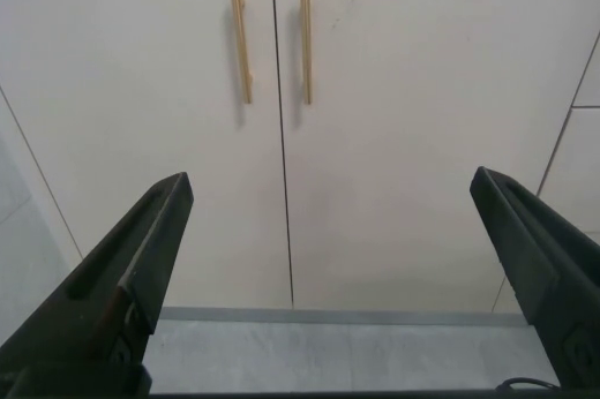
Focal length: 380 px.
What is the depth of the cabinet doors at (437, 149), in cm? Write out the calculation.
True size ≈ 37.3 cm
Endpoints: (285, 149), (552, 149)
Size in pixels = 552 - 285 = 267 px
Distance from the camera = focal length · true size / size in pixels = 380 · 37.3 / 267 = 53.1 cm
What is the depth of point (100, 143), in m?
0.541
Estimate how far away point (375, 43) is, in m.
0.454
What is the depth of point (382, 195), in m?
0.577
